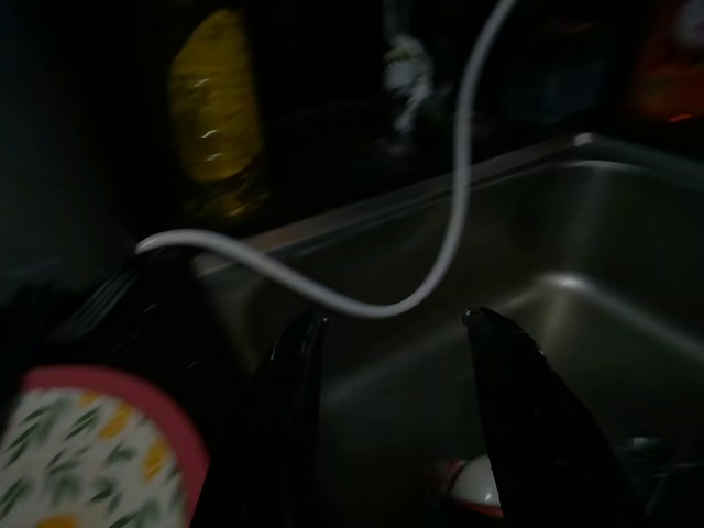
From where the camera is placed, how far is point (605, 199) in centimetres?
53.2

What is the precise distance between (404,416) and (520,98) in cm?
40.4

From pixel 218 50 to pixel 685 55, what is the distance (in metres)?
0.50

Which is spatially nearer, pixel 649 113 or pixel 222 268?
pixel 222 268

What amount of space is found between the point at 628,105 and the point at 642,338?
0.29 meters

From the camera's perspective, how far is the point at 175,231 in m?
0.35

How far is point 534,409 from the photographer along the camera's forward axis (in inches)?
2.92

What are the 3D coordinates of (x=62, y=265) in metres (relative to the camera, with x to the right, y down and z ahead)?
(-0.184, 0.001, 0.277)

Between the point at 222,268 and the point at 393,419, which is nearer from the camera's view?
the point at 222,268

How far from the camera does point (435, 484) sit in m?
0.37

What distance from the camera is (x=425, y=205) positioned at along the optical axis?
1.492 feet

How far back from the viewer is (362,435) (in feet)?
1.45

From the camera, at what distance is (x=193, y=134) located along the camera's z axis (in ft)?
1.17

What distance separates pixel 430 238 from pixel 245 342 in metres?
0.23

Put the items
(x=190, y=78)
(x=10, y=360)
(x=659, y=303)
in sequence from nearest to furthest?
(x=10, y=360) < (x=190, y=78) < (x=659, y=303)

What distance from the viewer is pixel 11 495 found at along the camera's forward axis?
0.19 metres

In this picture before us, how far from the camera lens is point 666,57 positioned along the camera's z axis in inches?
19.59

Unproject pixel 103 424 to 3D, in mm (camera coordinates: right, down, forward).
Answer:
(-117, 75, 205)

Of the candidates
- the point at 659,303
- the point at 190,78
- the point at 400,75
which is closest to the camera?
the point at 190,78

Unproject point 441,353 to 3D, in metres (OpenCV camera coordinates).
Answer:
(0.098, 0.103, 0.510)

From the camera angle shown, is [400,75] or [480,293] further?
[480,293]

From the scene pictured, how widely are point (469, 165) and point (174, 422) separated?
38.9cm

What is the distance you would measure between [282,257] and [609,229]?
0.41 metres
